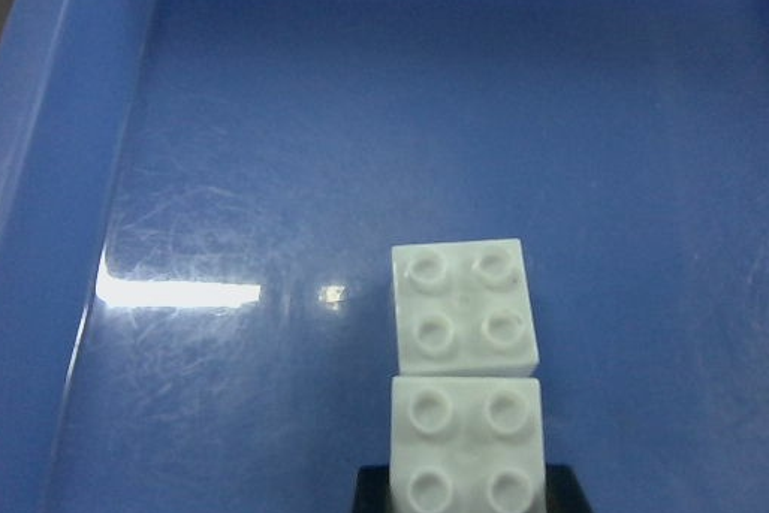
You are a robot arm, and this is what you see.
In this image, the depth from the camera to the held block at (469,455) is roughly 14.4 cm.
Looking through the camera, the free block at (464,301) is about 16.4 cm away.
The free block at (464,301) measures 3.2 cm across.
